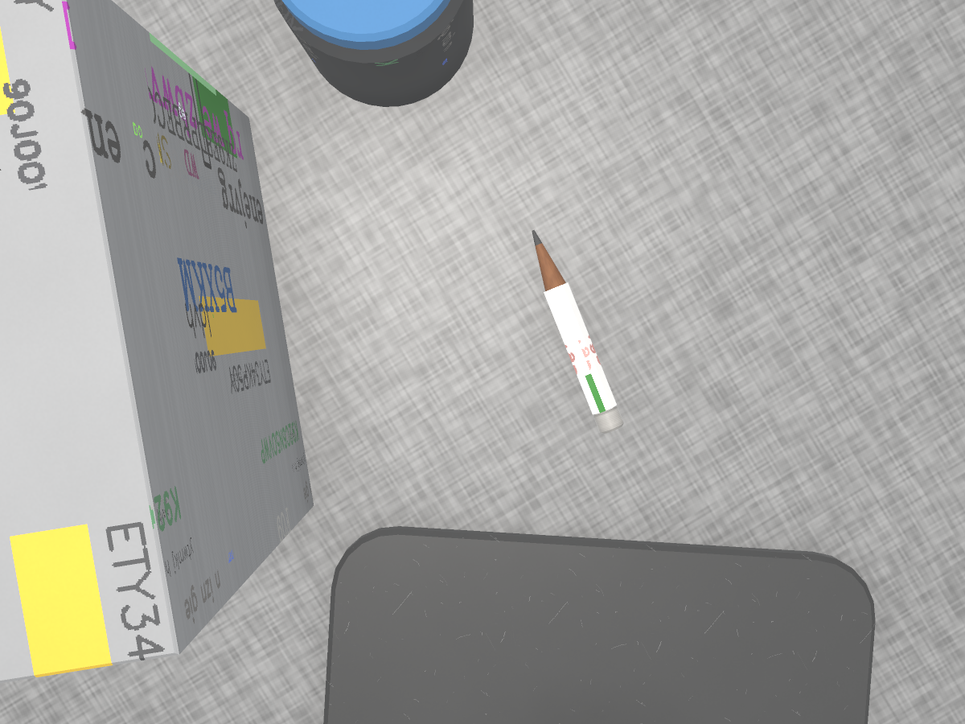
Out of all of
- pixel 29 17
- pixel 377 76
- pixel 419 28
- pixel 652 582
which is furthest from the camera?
pixel 652 582

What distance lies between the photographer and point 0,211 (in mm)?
261

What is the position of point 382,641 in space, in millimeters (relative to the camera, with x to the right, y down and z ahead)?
(-40, 112, 470)

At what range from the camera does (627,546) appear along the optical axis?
18.46 inches

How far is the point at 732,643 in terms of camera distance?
470mm

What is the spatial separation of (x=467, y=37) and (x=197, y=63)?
0.113 m

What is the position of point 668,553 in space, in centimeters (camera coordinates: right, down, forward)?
(7.5, 7.7, 46.8)

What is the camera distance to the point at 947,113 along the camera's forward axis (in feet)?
1.547

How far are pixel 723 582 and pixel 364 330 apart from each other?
177mm

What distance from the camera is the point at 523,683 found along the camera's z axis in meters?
0.470

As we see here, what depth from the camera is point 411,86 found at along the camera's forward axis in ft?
1.424

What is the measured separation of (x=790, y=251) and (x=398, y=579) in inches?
8.13

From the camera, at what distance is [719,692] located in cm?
47.0

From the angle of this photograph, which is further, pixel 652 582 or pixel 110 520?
pixel 652 582

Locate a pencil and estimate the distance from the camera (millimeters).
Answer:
(578, 343), 465 millimeters

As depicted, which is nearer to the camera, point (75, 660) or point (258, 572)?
point (75, 660)

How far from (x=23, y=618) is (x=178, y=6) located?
288mm

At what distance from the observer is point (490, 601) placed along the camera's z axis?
18.47 inches
